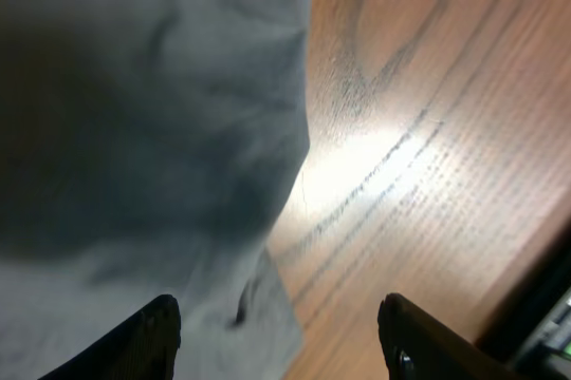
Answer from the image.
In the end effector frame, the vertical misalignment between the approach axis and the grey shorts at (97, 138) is 3.3 centimeters up.
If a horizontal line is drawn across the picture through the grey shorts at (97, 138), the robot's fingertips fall below it.
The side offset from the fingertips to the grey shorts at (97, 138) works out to 6.9 centimeters left.
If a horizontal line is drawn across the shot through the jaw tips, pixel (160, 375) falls below it.
